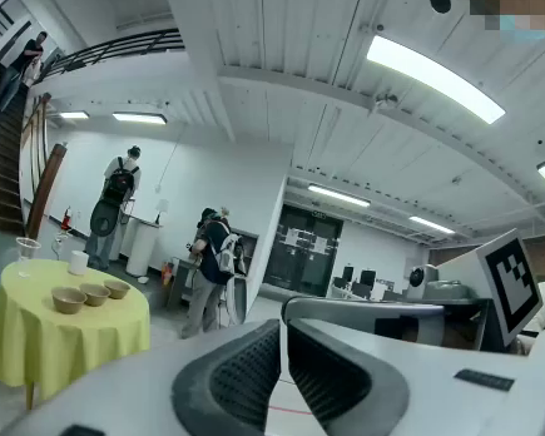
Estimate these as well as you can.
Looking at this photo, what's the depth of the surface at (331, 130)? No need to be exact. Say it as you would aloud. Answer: two hundred thirty centimetres
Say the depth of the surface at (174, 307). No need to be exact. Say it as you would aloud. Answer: two hundred fifteen centimetres
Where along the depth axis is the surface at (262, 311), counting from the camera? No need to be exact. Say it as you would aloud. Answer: three hundred fifteen centimetres
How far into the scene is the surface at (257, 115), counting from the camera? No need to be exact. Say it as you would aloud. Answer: two hundred forty-three centimetres
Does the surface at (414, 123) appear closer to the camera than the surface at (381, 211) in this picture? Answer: yep
